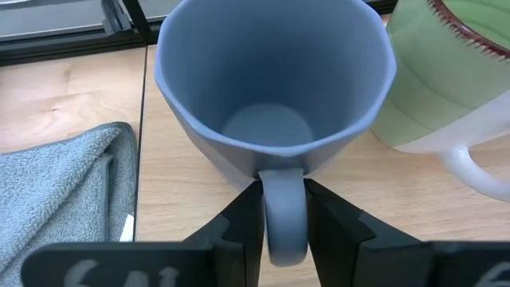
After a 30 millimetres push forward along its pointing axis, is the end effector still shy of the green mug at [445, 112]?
No
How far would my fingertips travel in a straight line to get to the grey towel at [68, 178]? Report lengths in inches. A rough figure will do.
7 inches
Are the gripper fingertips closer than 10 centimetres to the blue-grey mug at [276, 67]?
Yes
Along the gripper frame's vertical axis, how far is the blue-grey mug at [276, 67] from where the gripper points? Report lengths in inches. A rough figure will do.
Up 2 inches
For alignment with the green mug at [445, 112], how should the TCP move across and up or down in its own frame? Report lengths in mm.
Right 74 millimetres / up 30 millimetres
